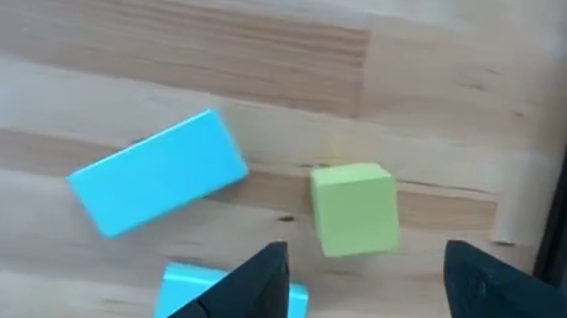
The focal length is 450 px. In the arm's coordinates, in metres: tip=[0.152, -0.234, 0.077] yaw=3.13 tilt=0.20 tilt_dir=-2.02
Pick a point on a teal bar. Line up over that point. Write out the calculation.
Teal bar: at (156, 171)
Where the gripper would land: (344, 202)
Offset right in the image ≈ -0.072 m
Offset up in the image ≈ 0.010 m
Image right, in the arm's axes = (cos(yaw), sin(yaw)) = (cos(3.13), sin(3.13)) = (-1.000, 0.012)
Image up, in the arm's axes = (-sin(yaw), cos(yaw)) = (-0.012, -1.000)
Move = offset right × image right + offset up × image up = -0.072 × (-1.000, 0.012) + 0.010 × (-0.012, -1.000) = (0.072, -0.011) m
Goal = tip + move = (0.152, -0.234) + (0.072, -0.011) = (0.224, -0.245) m
Distance to move = √(0.072² + (-0.011)²) = 0.073 m
Lined up to begin with (within 0.02 m)? 0.073 ≥ 0.02, so no
